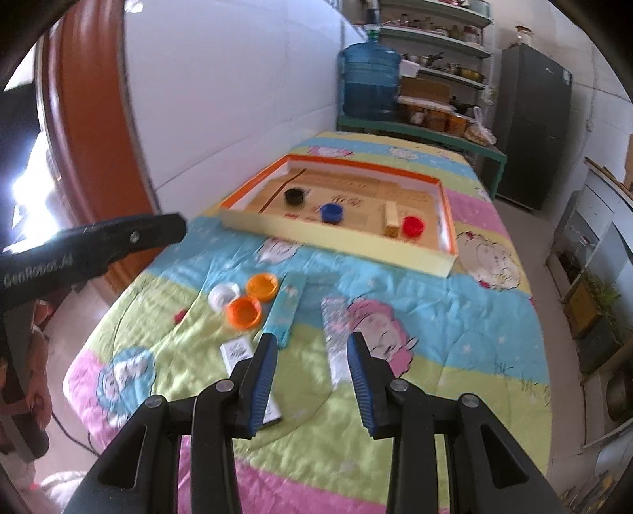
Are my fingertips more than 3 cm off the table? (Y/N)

Y

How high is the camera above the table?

18.5 cm

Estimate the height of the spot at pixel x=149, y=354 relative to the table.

0.0 cm

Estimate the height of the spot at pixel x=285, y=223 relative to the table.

2.6 cm

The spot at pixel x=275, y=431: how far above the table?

0.0 cm

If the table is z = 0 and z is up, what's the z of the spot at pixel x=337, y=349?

1.7 cm

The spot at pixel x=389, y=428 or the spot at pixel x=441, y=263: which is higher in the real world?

the spot at pixel x=389, y=428

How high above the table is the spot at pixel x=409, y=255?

2.0 cm

